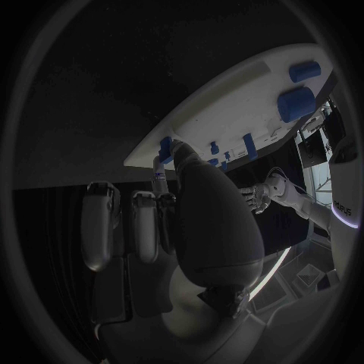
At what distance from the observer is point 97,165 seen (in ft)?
0.470

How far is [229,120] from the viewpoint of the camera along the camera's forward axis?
10.5 centimetres

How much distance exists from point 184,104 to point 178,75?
2.7 cm

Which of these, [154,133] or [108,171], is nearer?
[154,133]

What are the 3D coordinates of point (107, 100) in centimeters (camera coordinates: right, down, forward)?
(-6.3, -5.7, 6.4)

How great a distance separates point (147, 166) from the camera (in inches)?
8.07

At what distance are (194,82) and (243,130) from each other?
109 mm

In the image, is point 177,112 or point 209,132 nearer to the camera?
point 177,112

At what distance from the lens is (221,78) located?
70 millimetres

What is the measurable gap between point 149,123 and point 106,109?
5.2 centimetres

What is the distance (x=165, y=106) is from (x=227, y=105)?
0.207 feet

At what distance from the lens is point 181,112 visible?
0.320 feet

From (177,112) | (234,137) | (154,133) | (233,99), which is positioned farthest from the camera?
(234,137)

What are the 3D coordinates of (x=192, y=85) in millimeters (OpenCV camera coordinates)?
(12, -72, 80)

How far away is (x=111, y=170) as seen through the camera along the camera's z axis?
0.590 ft

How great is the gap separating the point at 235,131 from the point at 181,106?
3.62 inches

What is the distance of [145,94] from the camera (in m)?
0.076

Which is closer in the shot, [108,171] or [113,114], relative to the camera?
[113,114]

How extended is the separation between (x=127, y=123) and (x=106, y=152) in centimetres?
6.2

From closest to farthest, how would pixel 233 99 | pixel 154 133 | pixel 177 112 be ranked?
pixel 233 99, pixel 177 112, pixel 154 133

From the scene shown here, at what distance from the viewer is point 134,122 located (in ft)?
0.331

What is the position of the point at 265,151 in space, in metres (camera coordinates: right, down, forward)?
(0.480, -0.136, 0.440)

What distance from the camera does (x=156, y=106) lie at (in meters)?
0.092
